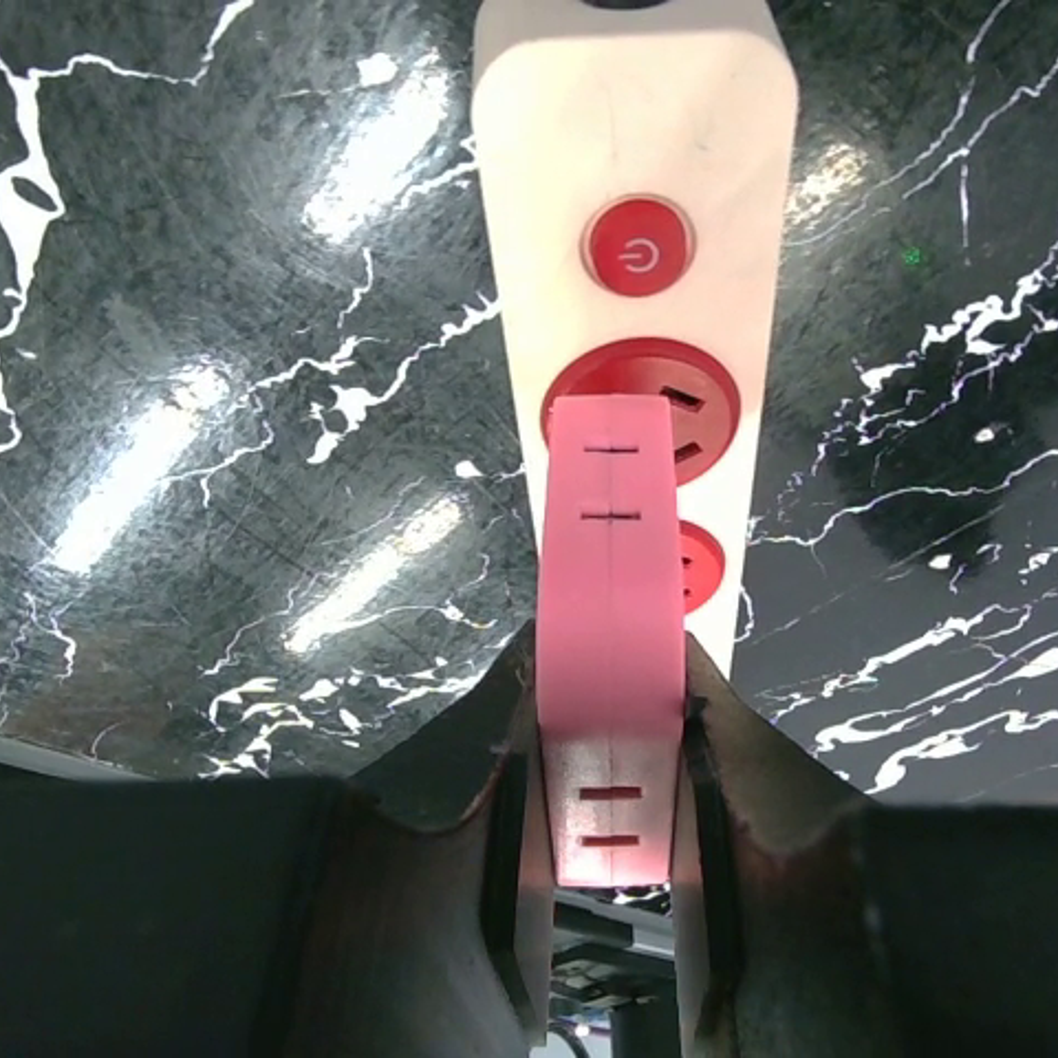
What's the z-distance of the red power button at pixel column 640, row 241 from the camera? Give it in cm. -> 13.0cm from the camera.
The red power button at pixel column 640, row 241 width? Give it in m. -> 0.016m wide.
